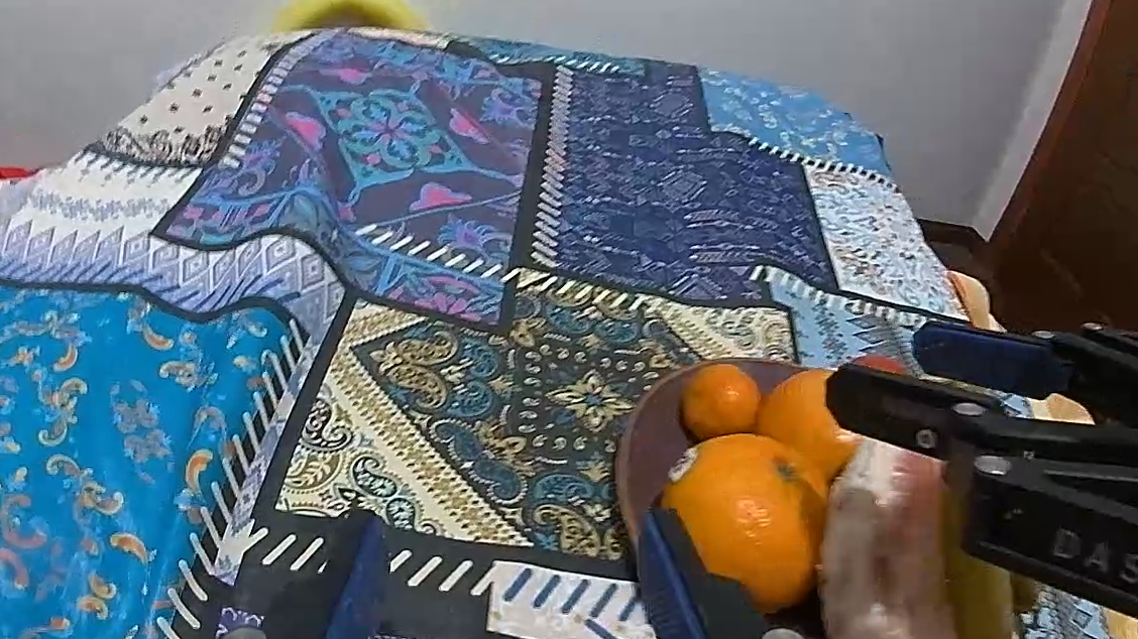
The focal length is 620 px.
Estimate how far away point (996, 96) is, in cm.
137.4
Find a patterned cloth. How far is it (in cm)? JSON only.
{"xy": [416, 202], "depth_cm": 33.8}
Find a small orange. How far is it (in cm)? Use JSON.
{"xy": [720, 400], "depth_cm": 24.2}
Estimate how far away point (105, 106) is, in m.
0.991
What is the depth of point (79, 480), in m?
0.172
